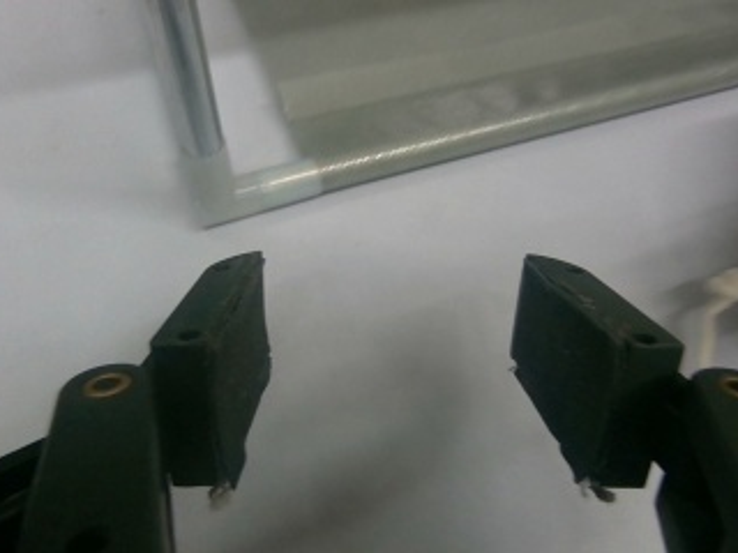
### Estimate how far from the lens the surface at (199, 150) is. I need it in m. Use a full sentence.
The surface at (199, 150) is at a depth of 0.147 meters.

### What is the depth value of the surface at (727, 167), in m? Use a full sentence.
Along the camera's viewing axis, the surface at (727, 167) is 0.169 meters out.

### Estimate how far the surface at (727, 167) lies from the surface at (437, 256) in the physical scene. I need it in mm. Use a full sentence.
Between the surface at (437, 256) and the surface at (727, 167), the distance is 108 millimeters.

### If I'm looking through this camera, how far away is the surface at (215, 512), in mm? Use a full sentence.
Relative to the camera, the surface at (215, 512) sits at a depth of 102 millimeters.

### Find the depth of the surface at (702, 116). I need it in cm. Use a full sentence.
The range from the camera to the surface at (702, 116) is 18.2 centimeters.

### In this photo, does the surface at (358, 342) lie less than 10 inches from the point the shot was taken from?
yes

